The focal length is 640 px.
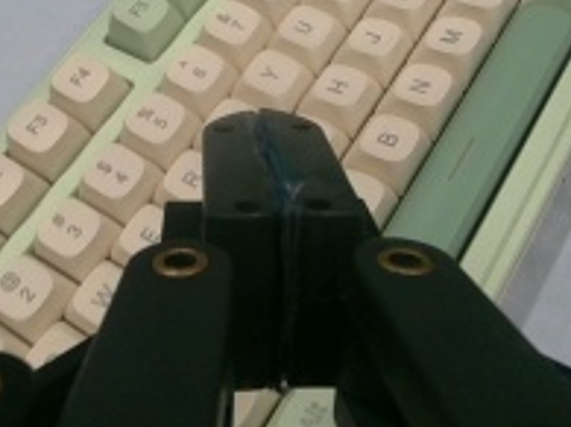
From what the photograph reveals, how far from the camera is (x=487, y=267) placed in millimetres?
155

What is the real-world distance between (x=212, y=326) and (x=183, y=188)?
99 millimetres

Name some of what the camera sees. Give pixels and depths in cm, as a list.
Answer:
- keyboard (420,19): 18.4 cm

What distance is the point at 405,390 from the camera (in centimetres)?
6.6

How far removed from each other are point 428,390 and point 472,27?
14.0 cm

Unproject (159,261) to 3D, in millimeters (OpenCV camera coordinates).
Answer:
(-16, 6, 77)

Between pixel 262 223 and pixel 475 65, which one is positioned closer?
pixel 262 223

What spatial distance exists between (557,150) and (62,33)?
0.180 meters

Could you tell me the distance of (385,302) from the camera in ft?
0.235

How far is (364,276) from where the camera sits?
0.076 m

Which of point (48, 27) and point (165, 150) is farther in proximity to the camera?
point (48, 27)

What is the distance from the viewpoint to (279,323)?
0.087 metres

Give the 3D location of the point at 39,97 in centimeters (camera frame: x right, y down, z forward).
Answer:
(-7.2, -3.4, 17.9)

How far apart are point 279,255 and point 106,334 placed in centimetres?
2.8

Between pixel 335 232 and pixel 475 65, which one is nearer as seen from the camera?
pixel 335 232

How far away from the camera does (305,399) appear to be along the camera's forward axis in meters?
0.136

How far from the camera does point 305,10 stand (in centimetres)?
18.6

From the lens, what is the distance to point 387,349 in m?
0.070
